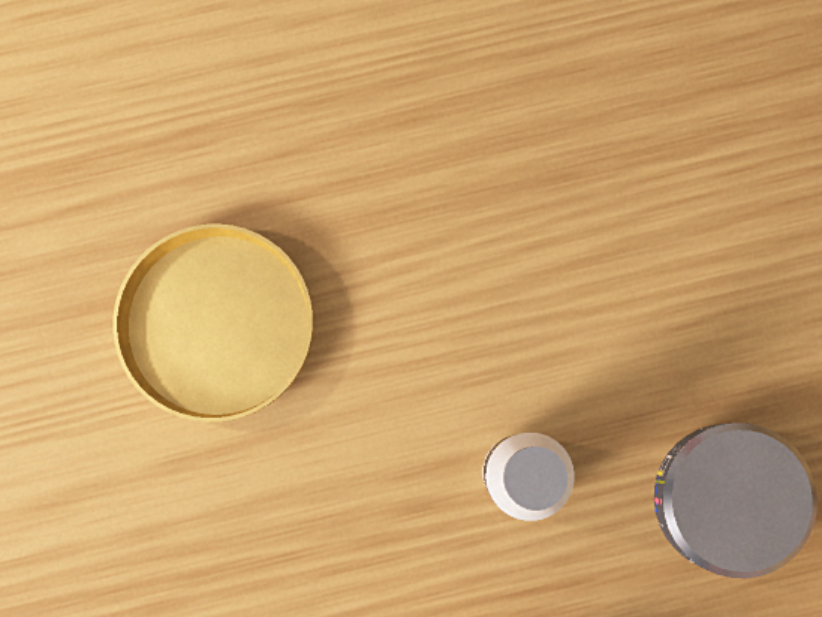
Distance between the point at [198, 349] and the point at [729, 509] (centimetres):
31.4
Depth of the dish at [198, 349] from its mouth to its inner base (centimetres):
1.3
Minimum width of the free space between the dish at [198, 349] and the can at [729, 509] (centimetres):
21.2
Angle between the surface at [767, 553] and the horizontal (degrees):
0
